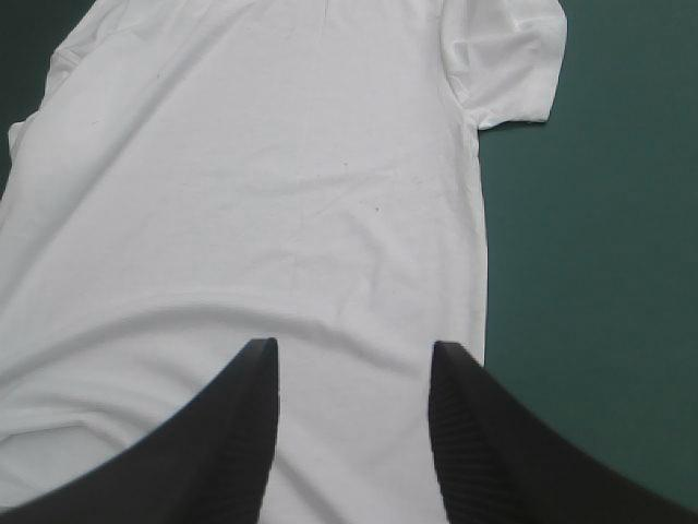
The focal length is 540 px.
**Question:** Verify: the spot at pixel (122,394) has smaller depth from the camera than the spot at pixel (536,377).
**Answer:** No.

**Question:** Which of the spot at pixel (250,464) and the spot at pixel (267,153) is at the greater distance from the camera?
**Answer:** The spot at pixel (267,153).

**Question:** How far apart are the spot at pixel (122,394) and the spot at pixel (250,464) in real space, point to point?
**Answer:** 0.397 metres.

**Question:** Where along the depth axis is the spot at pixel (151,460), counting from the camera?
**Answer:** 0.073 metres.

